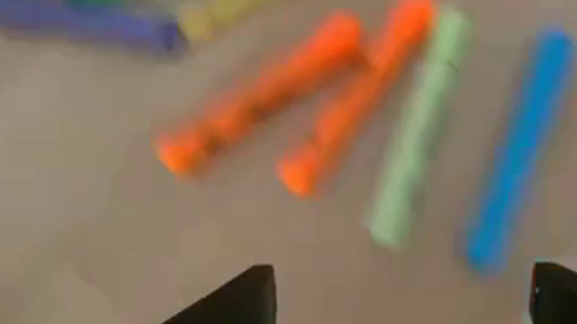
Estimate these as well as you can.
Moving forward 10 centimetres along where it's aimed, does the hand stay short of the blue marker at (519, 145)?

Yes.

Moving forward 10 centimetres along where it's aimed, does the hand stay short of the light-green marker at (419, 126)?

Yes.

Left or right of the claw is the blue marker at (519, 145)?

Right.

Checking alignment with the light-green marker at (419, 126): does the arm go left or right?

Right.

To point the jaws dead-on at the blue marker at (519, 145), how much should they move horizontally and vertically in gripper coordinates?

Right: 7.5 centimetres, down: 2.1 centimetres.

